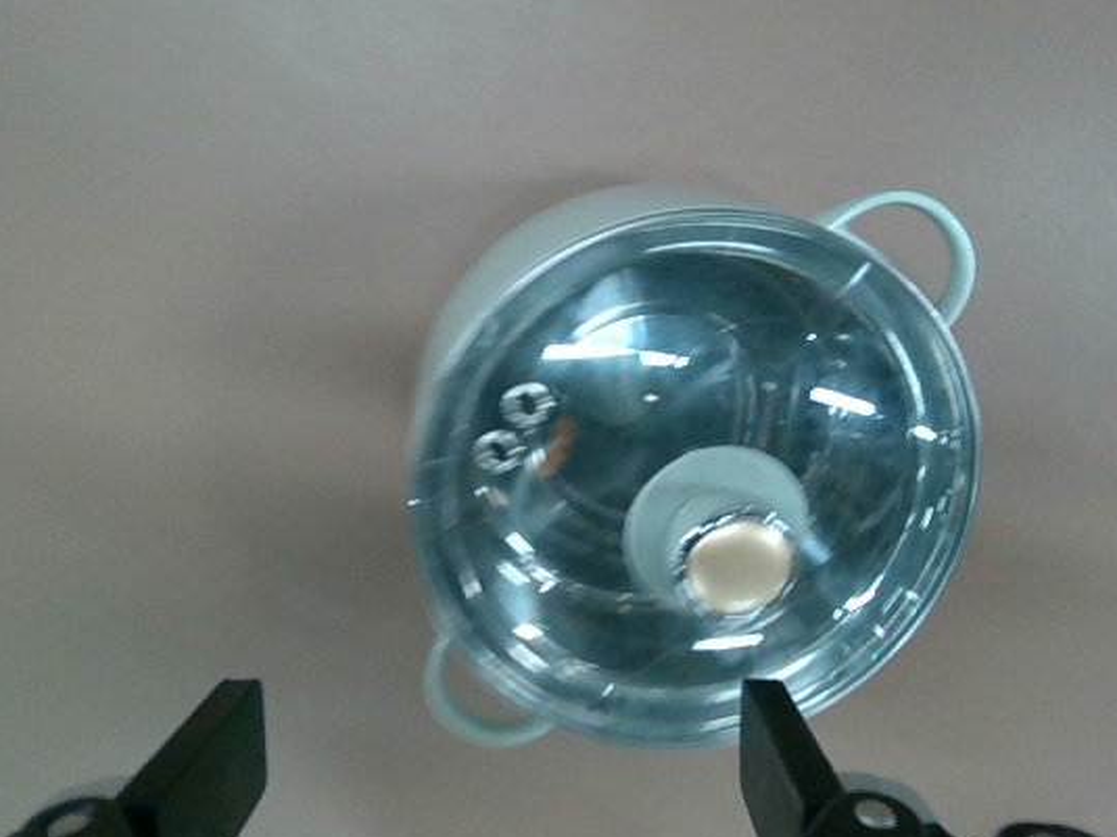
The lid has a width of 8.5 inches.
